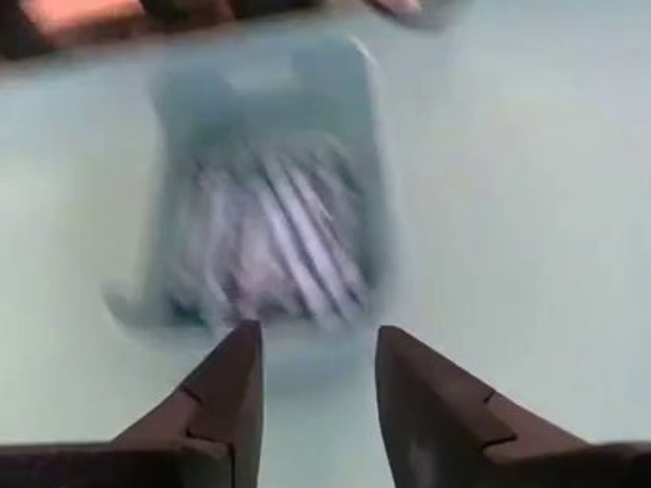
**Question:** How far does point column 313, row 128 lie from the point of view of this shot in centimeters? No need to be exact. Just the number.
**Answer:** 26

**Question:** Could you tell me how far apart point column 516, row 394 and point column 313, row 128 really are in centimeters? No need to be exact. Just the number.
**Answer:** 15

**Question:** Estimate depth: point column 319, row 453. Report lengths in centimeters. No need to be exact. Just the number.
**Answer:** 19

